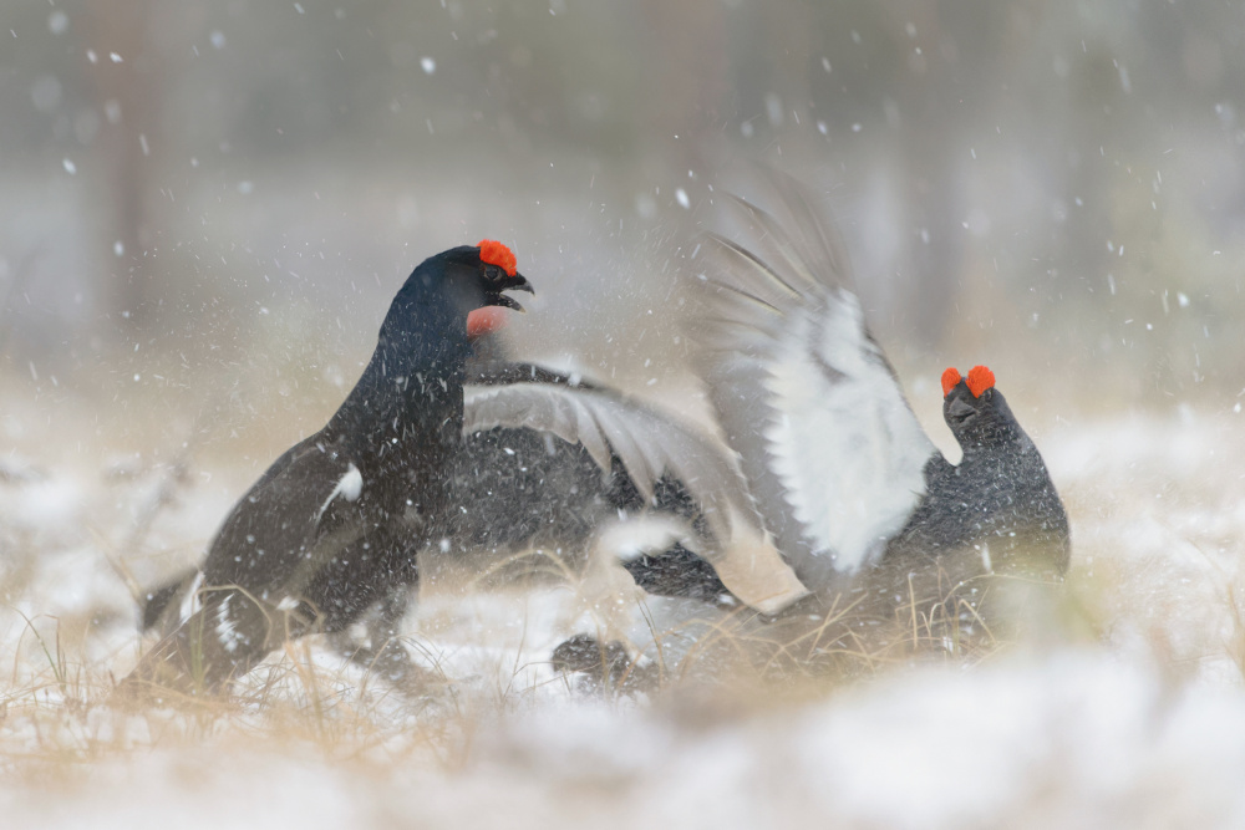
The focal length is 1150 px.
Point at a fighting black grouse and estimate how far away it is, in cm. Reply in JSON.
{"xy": [342, 490], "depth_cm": 82.8}
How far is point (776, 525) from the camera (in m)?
0.902
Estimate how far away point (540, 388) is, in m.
0.929
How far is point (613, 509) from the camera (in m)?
0.959
